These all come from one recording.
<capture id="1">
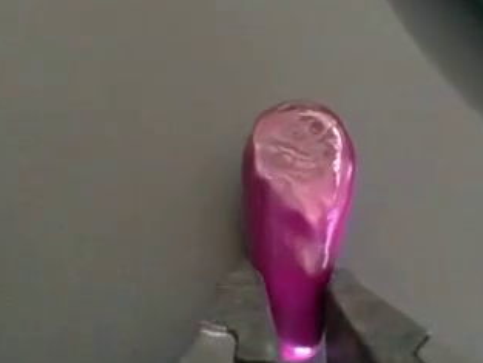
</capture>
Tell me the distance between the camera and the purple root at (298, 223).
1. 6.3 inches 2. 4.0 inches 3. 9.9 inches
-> 2
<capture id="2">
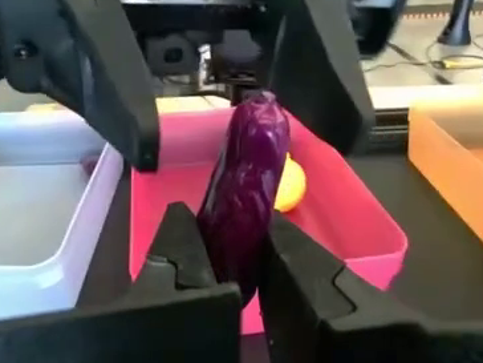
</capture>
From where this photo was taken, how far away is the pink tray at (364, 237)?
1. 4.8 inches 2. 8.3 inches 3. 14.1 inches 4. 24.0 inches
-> 3
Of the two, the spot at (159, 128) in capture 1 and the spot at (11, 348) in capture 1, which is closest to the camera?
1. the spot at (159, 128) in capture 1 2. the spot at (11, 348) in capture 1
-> 2
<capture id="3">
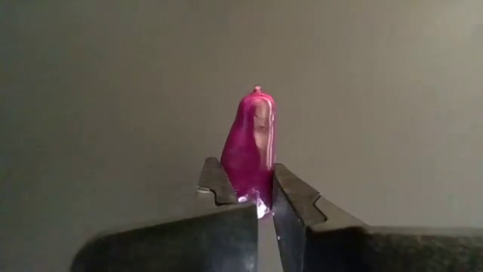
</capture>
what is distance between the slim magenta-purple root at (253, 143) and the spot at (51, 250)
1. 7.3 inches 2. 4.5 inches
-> 1
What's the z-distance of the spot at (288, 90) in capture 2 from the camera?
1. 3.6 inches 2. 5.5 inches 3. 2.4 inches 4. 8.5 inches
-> 2
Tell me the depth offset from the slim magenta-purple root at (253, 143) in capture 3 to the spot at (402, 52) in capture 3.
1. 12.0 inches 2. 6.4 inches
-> 2
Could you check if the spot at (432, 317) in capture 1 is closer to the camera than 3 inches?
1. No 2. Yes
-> 1
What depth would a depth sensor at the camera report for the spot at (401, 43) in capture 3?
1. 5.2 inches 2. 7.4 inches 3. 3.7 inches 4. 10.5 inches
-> 4
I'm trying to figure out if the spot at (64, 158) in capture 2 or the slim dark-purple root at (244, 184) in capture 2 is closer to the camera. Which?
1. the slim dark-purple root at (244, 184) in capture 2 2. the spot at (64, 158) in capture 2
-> 1
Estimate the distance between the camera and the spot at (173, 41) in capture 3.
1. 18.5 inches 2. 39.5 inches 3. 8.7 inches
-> 3
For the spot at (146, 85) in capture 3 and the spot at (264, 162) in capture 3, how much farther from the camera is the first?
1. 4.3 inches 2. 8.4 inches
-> 1
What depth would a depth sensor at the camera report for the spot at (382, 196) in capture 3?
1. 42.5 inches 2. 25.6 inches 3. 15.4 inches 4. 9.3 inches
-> 4
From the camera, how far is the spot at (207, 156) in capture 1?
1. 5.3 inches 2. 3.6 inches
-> 1
